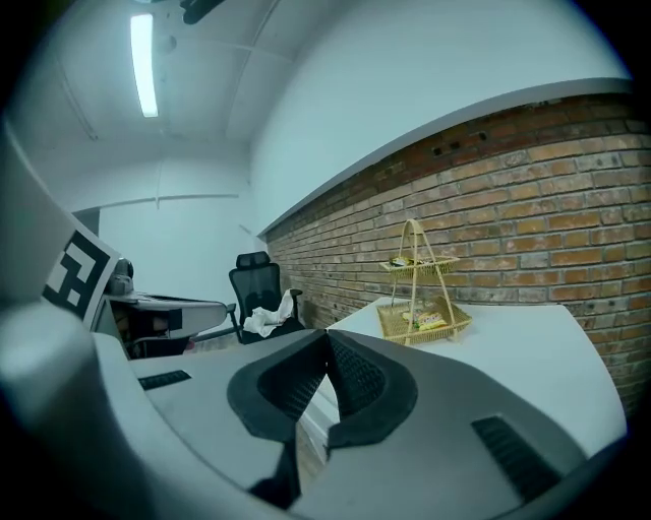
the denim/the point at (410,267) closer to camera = Not in view
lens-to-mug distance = No mug visible
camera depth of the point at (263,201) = 168.9 centimeters
